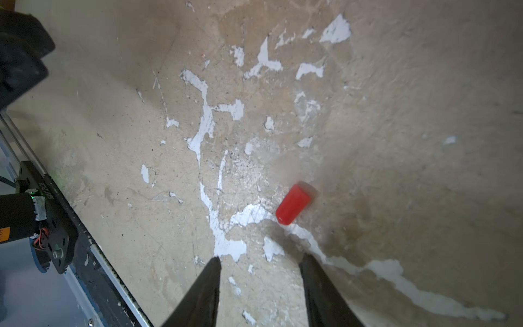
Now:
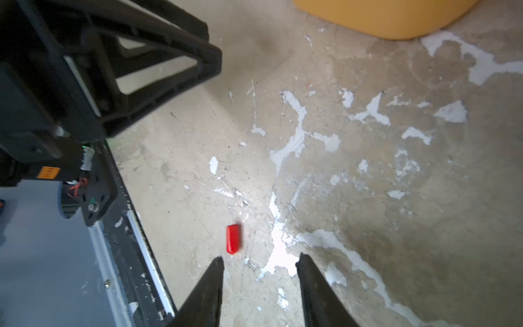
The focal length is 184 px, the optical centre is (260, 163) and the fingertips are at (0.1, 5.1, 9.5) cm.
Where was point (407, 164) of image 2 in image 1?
[307, 105]
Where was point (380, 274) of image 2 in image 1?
[310, 232]
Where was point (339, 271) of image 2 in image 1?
[274, 241]
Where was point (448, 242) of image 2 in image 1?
[362, 175]
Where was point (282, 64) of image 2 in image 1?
[174, 42]
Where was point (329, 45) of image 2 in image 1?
[209, 3]
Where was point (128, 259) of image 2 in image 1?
[103, 292]
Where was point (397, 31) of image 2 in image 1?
out of view
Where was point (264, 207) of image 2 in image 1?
[196, 200]
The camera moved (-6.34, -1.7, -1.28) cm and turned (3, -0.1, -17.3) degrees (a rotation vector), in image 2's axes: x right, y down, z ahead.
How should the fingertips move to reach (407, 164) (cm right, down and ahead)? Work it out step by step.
Same point in image 1: (307, 105)
Lens distortion: small
Without the rotation = (307, 105) rotated by (-3, 0.1, 17.3) degrees = (320, 132)
Shift in x = 320 − 407 = -87 px
Pixels from centre = 320 − 260 = 60 px
Depth = (focal length × move right − pixels from centre × move ahead) / shift = (184 × (-6.34) − 60 × (-1.28)) / (-87) = (-1166.56 − (-76.8)) / (-87) = -1089.76 / (-87) = 12.5 cm
Right of the camera = (x − centre x) × depth / focal length = (407 − 260) × 12.5 / 184 = 10.0 cm
Down from the camera = (y − centre y) × depth / focal length = (164 − 163) × 12.5 / 184 = 0.1 cm
From the fingertips = (right, down, depth) − fingertips = (10.0, 0.1, 12.5) − (0.1, 5.1, 9.5) = (9.9, -5.0, 3.0) cm
Between the fingers? no
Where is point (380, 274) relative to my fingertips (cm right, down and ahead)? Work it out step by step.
Same point in image 1: (310, 232)
Lens distortion: small
Without the rotation = (310, 232) rotated by (-3, 0.1, 17.3) degrees = (287, 255)
Shift in x = 287 − 380 = -93 px
Pixels from centre = 287 − 260 = 27 px
Depth = (focal length × move right − pixels from centre × move ahead) / shift = (184 × (-6.34) − 27 × (-1.28)) / (-93) = (-1166.56 − (-34.56)) / (-93) = -1132 / (-93) = 12.2 cm
Right of the camera ≈ 8.0 cm
Down from the camera ≈ 6.9 cm
From the fingertips = (right, down, depth) − fingertips = (8.0, 6.9, 12.2) − (0.1, 5.1, 9.5) = (7.9, 1.8, 2.7) cm
Between the fingers? no
